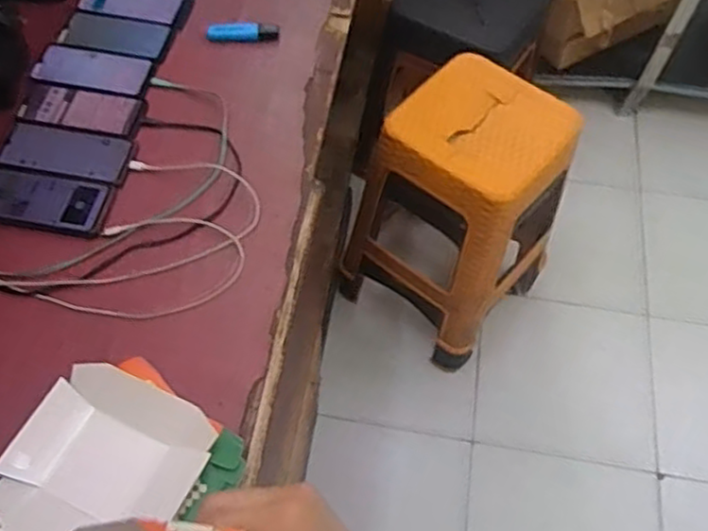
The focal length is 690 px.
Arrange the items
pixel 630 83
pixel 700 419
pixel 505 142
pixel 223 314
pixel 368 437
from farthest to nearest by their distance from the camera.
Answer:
pixel 630 83
pixel 700 419
pixel 368 437
pixel 505 142
pixel 223 314

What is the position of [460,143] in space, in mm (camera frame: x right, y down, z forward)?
(191, -221, 1279)

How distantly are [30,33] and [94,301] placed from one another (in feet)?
1.72

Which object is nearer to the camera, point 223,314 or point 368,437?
point 223,314

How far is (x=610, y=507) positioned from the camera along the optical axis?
157.4 centimetres

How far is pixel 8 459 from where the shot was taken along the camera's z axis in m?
0.63

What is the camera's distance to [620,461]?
161.5cm

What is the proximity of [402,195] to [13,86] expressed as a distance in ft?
2.96

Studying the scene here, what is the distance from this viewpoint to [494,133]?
1292 millimetres

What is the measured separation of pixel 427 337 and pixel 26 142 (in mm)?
1056

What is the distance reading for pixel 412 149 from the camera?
1255 millimetres

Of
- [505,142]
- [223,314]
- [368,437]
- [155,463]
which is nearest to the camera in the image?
[155,463]

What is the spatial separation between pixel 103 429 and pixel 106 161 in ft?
1.34

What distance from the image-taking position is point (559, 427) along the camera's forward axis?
1.69 metres

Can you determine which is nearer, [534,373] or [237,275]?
[237,275]

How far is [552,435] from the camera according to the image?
168.7cm

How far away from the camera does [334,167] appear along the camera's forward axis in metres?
1.66

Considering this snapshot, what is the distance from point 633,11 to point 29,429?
6.104ft

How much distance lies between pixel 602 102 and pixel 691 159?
1.092 feet

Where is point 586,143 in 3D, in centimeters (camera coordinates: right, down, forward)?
(67.8, -35.6, 209.2)

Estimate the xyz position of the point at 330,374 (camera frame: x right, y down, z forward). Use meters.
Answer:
(-0.059, 0.263, 1.631)

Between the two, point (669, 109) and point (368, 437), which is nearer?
point (368, 437)

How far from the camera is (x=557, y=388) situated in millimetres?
1715
